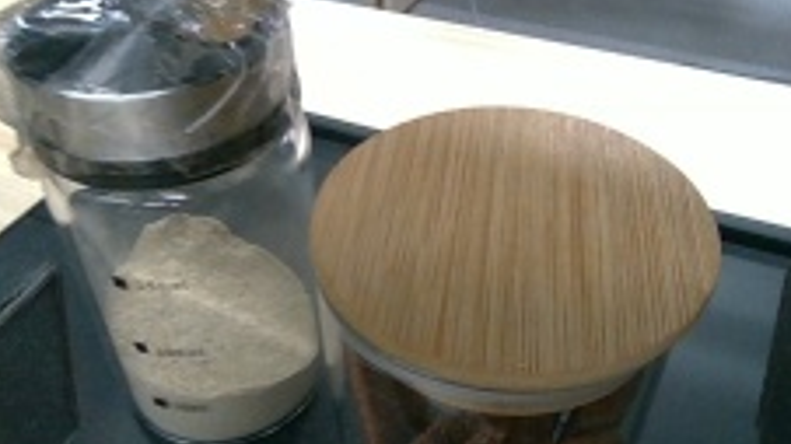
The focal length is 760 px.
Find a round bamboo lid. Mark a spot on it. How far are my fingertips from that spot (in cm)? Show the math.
Where the fingertips would meet: at (402, 282), depth ≈ 11.2 cm
Round bamboo lid: at (516, 239), depth ≈ 12.7 cm
Forward = object depth - fingertip depth = 12.7 - 11.2 = 1.5 cm
Right of the fingertips ≈ 2.0 cm
Down from the fingertips ≈ -0.6 cm
Straight-line distance = √(forward² + right² + down²) = √(1.5² + 2.0² + (-0.6)²) = 2.6 cm
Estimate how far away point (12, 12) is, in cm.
14.7
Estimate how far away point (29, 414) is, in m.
0.08
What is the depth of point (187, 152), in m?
0.14
